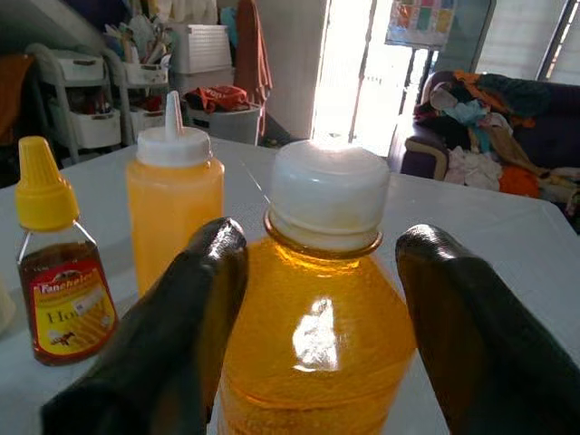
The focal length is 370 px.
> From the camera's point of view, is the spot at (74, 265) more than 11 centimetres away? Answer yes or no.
Yes.
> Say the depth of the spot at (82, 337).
23.8 centimetres.
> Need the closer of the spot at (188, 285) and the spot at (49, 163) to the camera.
The spot at (188, 285).
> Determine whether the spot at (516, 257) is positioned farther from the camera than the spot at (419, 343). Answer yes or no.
Yes.
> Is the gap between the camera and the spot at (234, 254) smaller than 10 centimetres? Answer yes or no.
Yes.
